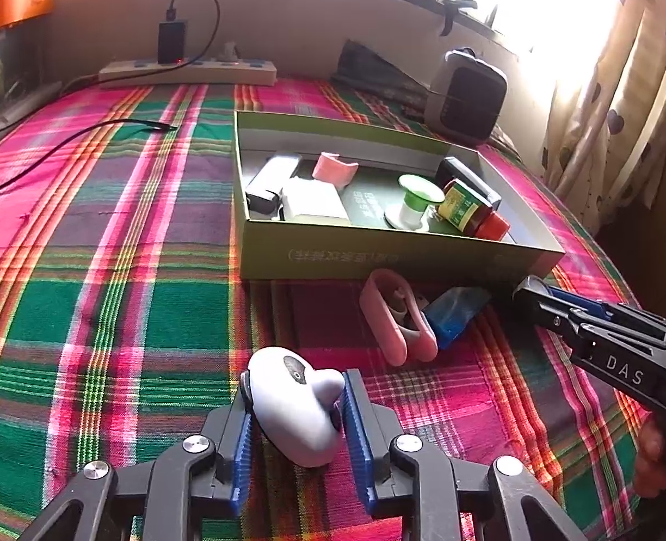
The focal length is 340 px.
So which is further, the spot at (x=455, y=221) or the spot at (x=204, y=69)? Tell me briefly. The farther one is the spot at (x=204, y=69).
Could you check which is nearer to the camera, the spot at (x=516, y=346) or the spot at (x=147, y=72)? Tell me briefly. The spot at (x=516, y=346) is nearer the lens.
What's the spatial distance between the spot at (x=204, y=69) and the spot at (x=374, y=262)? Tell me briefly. About 39.0 cm apart.
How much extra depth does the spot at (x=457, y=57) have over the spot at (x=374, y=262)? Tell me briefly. by 20.5 cm
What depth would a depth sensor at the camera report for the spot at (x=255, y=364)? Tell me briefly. I'd estimate 10.3 cm.
